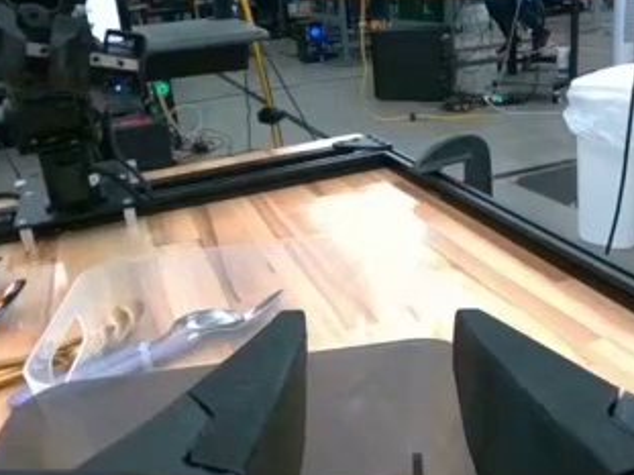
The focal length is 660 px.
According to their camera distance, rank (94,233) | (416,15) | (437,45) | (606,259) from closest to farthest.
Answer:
(606,259) → (94,233) → (437,45) → (416,15)

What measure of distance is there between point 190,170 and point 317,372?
604 mm

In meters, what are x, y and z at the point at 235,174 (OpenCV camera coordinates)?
(-0.103, -0.081, 0.841)

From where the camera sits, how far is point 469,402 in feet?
0.333

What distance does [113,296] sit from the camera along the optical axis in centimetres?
56.3

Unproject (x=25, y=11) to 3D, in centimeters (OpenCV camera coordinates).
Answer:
(-24.0, -18.6, 53.9)

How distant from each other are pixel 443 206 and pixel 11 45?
0.425 metres

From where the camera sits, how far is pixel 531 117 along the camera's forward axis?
4378 mm

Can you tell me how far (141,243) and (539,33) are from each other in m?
4.825

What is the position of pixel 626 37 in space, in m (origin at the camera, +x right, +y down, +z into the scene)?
(2.295, -1.479, 4.771)

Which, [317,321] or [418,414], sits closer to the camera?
[418,414]

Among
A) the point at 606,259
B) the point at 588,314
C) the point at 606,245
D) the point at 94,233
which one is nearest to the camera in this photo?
the point at 588,314

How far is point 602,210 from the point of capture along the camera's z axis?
2.439 meters

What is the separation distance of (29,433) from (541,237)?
1.374ft

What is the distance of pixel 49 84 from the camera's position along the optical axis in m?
0.547

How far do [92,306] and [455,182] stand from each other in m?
0.388

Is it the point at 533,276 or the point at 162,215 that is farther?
the point at 162,215

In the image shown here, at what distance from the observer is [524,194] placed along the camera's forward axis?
3045 millimetres

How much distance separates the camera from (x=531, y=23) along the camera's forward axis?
4.861 meters

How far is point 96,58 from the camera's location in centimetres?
56.8

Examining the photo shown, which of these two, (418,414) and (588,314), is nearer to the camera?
(418,414)

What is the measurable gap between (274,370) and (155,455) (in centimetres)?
2.3

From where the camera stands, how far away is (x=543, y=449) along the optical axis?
0.076m
